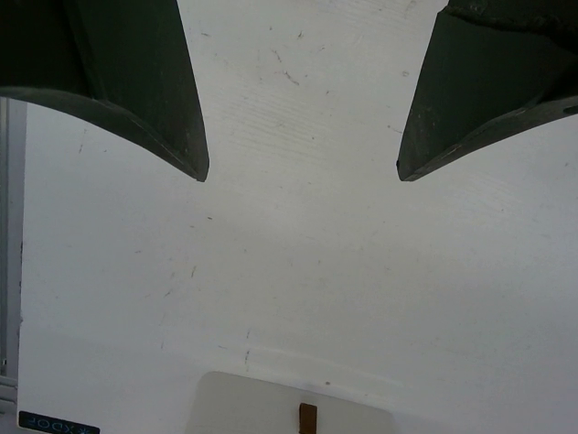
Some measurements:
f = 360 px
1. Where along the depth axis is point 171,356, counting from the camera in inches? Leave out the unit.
17.4
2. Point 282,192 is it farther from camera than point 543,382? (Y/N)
N
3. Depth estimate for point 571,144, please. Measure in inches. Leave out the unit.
13.6
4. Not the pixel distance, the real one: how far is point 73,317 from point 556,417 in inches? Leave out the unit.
25.1
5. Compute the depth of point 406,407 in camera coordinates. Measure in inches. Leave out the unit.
18.8
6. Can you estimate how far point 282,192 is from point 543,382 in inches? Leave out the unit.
16.6
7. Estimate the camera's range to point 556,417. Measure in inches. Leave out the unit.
19.1
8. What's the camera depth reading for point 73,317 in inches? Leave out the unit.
16.5
